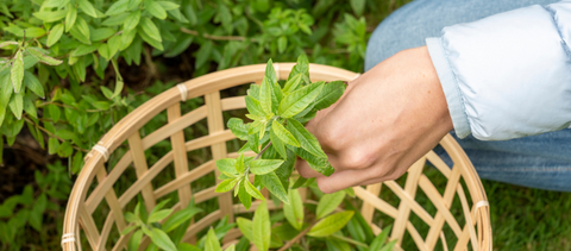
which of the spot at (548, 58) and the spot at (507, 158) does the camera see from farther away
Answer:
the spot at (507, 158)
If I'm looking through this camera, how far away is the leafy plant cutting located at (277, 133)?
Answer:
about 17.4 inches
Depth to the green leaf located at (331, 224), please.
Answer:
about 27.3 inches
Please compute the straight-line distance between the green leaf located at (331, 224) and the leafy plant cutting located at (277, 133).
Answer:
about 11.1 inches
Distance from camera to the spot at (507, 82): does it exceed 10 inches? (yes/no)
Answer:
yes
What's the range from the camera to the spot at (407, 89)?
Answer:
about 19.7 inches
